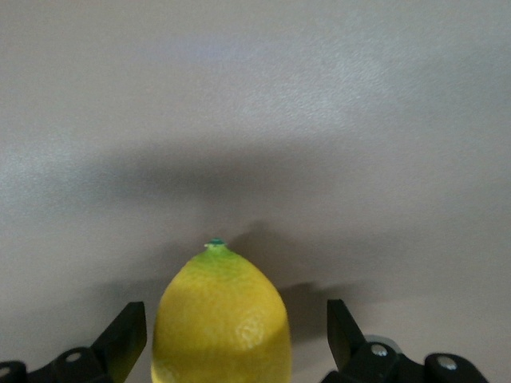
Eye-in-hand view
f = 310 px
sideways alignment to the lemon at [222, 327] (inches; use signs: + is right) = -0.1
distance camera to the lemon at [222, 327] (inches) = 4.6
